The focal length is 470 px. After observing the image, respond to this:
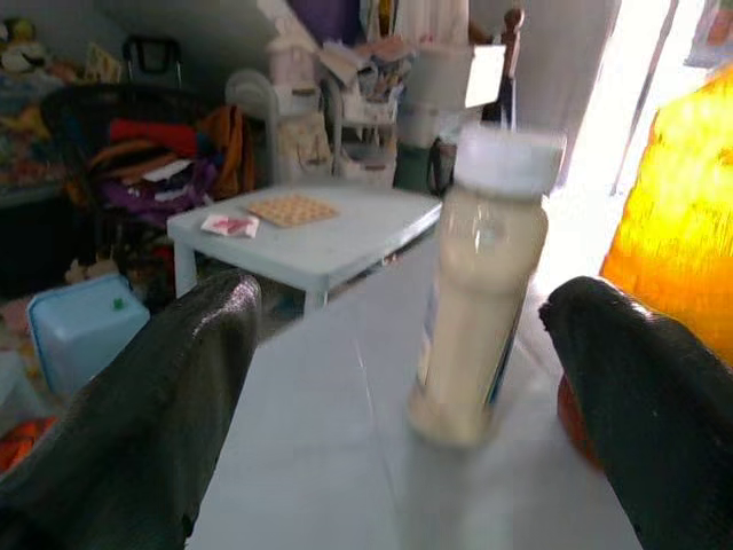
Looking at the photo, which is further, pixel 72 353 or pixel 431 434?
pixel 72 353

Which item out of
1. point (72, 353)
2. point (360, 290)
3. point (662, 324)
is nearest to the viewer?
point (662, 324)

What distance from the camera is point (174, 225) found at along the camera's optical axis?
113.2 cm

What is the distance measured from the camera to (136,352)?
67 millimetres

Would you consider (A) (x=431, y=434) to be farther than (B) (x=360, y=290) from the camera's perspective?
No

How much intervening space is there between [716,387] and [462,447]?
16.1 cm

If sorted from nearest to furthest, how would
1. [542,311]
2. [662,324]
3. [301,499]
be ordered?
[662,324], [542,311], [301,499]

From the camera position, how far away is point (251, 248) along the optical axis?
104.4 centimetres

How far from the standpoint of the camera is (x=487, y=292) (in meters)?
0.187

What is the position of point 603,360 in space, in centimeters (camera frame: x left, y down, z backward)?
(-4.2, 1.6, -8.3)

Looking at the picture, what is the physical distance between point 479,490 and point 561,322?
12.1cm

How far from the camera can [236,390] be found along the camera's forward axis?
0.288 feet

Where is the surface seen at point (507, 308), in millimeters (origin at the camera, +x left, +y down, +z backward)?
(-58, 16, -192)

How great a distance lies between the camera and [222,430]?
0.081m

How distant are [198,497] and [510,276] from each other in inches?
5.55

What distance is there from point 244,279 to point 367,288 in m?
0.249

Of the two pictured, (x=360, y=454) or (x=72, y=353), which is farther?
(x=72, y=353)

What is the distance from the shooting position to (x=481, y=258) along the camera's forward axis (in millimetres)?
181

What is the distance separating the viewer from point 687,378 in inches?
2.56

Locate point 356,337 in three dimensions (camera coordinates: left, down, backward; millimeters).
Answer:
(6, 40, -281)

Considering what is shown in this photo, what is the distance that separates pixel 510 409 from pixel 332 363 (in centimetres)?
9.6

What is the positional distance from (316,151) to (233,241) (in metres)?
0.651

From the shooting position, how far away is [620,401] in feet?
0.253
